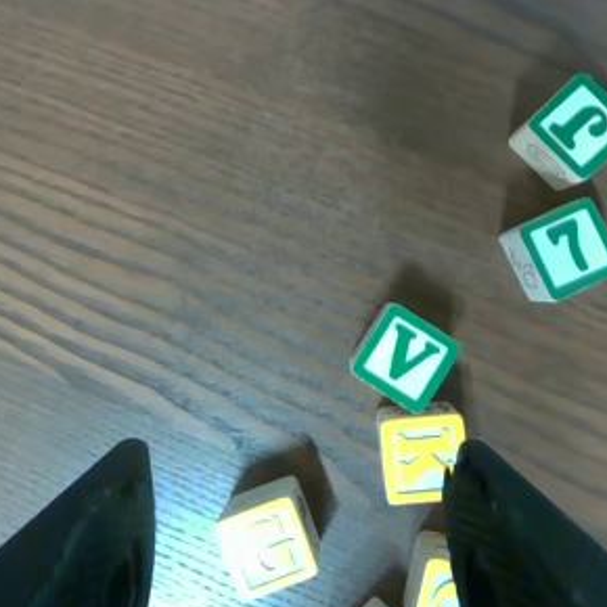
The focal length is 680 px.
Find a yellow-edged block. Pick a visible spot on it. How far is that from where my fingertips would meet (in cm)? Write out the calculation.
Where the fingertips would meet: pixel (286, 480), depth ≈ 9.5 cm
Yellow-edged block: pixel (421, 438), depth ≈ 24.5 cm
Ahead = object depth − fingertip depth = 24.5 − 9.5 = 15.0 cm
Right of the fingertips ≈ 4.7 cm
Down from the fingertips ≈ 3.8 cm
Straight-line distance = √(ahead² + right² + down²) = √(15.0² + 4.7² + 3.8²) = 16.2 cm
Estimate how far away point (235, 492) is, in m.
0.28
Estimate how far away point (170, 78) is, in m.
0.29
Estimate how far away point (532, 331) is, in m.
0.28
